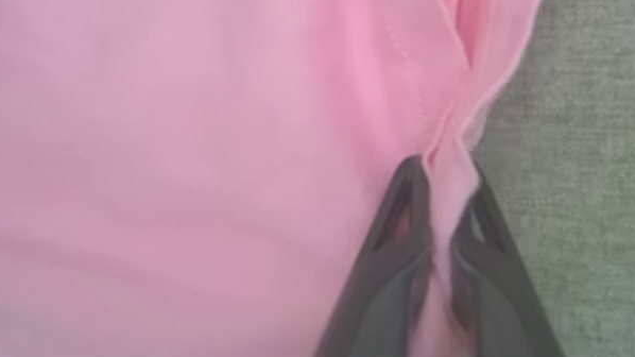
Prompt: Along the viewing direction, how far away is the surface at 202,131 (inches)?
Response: Roughly 5 in.

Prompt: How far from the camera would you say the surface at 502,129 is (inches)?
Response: About 4 in from the camera.

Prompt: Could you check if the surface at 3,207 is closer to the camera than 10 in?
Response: yes

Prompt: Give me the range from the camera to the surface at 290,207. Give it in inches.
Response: 4 in or so.

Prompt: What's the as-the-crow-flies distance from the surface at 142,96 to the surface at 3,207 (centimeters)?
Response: 4 cm

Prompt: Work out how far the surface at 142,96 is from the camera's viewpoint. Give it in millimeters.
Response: About 120 mm from the camera.

